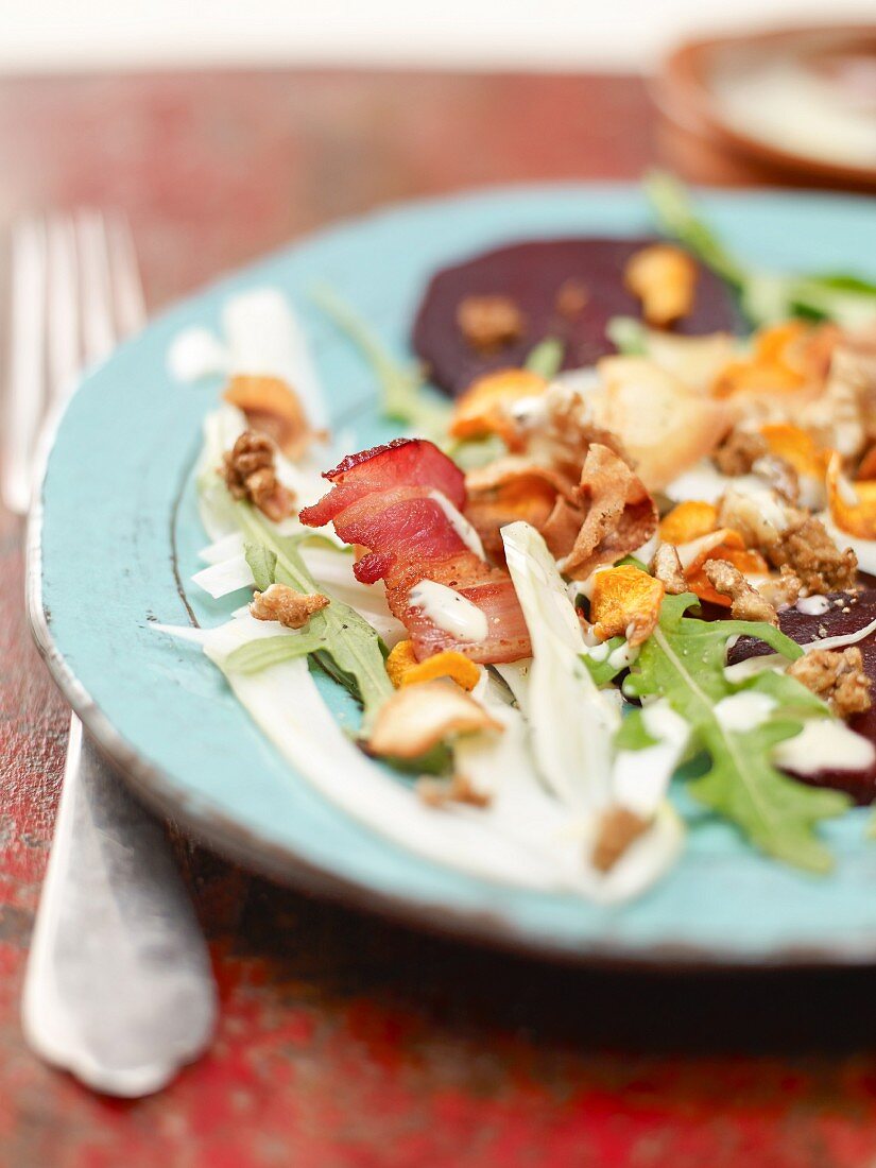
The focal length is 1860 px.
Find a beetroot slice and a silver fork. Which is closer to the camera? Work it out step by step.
Beetroot slice: at (539, 304), depth ≈ 42.0 cm
Silver fork: at (105, 841), depth ≈ 28.2 cm
Compare the depths: 28.2 < 42.0
Closer to the camera: silver fork
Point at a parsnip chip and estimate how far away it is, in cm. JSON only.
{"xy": [608, 514], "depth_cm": 31.8}
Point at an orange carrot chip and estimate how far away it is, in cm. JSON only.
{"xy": [494, 405], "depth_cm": 35.9}
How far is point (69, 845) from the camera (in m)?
0.279
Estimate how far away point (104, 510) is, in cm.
33.4
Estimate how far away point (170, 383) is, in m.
0.372
